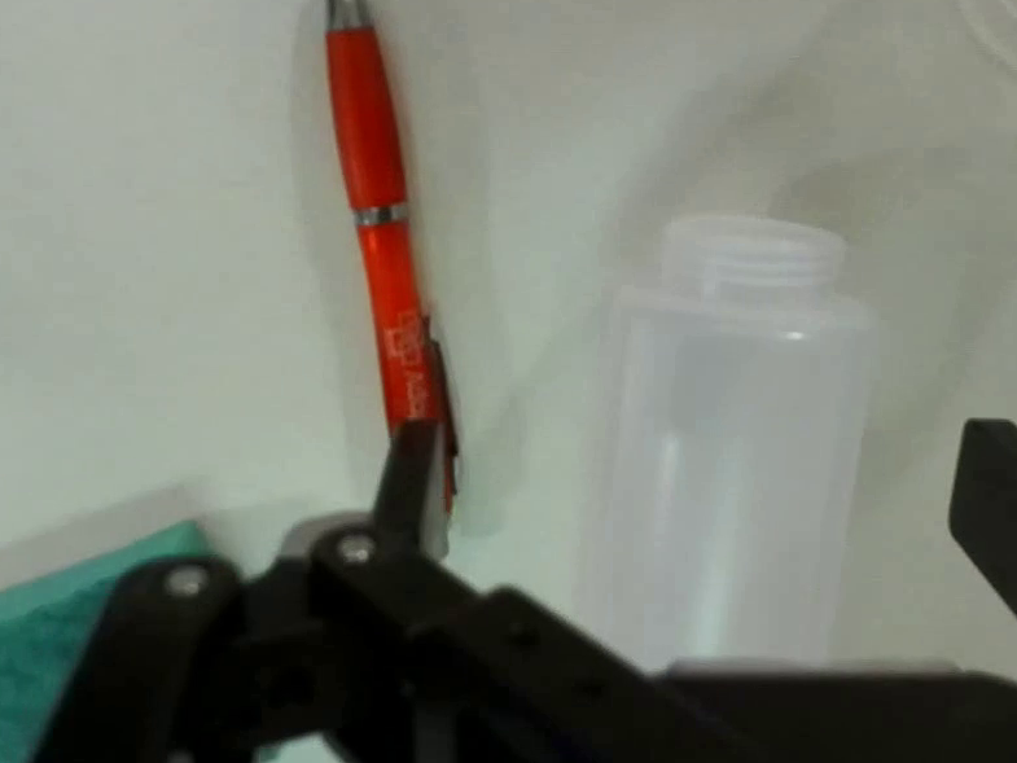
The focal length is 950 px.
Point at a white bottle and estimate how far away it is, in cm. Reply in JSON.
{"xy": [735, 450], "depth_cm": 21.7}
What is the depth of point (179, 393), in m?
0.228
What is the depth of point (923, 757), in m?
0.085
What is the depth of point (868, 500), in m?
0.244
